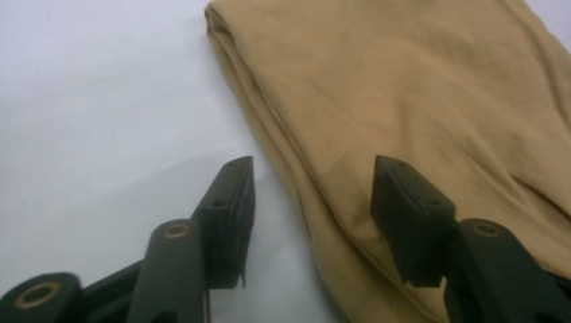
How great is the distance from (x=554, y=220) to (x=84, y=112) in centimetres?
19.0

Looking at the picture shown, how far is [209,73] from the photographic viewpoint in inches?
5.36

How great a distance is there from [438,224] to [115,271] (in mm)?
99

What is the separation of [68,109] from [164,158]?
43 mm

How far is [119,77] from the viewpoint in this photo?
12.6 cm

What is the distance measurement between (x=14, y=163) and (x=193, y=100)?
0.221 ft

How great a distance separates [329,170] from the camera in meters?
0.099

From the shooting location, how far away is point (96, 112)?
0.118 m

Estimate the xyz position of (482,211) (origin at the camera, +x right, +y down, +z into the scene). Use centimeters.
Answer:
(7.2, 1.8, 10.6)

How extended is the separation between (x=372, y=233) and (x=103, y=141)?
105 mm

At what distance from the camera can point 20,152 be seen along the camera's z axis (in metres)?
0.105

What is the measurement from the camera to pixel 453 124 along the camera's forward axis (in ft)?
0.405

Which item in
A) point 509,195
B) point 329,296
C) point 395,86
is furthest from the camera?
point 395,86

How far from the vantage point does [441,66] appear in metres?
0.149

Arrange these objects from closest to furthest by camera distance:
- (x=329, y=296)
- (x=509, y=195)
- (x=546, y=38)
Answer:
(x=329, y=296) < (x=509, y=195) < (x=546, y=38)

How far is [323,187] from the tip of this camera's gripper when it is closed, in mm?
18

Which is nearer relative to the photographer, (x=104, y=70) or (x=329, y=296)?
(x=329, y=296)

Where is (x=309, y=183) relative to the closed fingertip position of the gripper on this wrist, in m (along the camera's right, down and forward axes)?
(-0.002, 0.000, -0.015)

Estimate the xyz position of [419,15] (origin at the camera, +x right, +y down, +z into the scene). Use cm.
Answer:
(7.5, -8.2, 16.3)

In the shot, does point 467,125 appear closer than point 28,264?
No

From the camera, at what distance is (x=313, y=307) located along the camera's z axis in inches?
3.93

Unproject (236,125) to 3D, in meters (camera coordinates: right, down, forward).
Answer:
(-0.021, -0.015, 0.125)

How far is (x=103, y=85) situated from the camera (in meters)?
0.123

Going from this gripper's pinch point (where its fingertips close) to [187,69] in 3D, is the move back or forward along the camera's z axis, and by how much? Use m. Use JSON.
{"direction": "forward", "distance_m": 0.022}

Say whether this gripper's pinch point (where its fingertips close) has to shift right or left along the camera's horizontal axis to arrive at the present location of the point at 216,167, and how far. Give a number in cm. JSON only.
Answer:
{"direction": "left", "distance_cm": 3.8}

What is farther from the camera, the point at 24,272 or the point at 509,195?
the point at 509,195

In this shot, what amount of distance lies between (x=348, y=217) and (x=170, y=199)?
0.214ft
